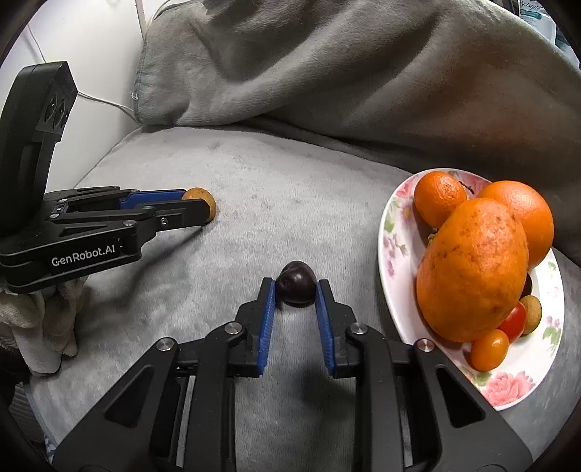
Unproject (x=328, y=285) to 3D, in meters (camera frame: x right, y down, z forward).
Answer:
(0.018, 0.029, 0.111)

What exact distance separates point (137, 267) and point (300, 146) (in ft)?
0.621

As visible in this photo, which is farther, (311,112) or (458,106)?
(311,112)

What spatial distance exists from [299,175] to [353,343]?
0.149m

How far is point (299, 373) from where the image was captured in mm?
100

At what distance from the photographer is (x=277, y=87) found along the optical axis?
18.3 cm

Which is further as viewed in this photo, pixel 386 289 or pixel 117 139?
pixel 117 139

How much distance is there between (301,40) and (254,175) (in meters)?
0.140

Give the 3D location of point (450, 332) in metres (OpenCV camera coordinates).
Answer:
(0.071, 0.046, 0.074)

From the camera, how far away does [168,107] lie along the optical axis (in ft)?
0.845

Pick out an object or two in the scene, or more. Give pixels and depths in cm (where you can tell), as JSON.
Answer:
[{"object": "white flower-patterned plate", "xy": [508, 389]}, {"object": "large orange citrus", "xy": [472, 276], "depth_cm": 6.1}, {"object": "small dark purple glossy fruit", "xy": [296, 280], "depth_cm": 11.6}]

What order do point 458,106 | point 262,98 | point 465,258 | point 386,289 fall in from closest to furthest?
1. point 465,258
2. point 386,289
3. point 458,106
4. point 262,98

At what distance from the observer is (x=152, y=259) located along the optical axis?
0.148 m

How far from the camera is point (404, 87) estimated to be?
0.134 metres

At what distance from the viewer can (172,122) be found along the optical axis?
0.921 feet

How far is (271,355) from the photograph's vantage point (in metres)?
0.106

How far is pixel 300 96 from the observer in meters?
0.188

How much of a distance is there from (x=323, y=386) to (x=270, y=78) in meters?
0.249
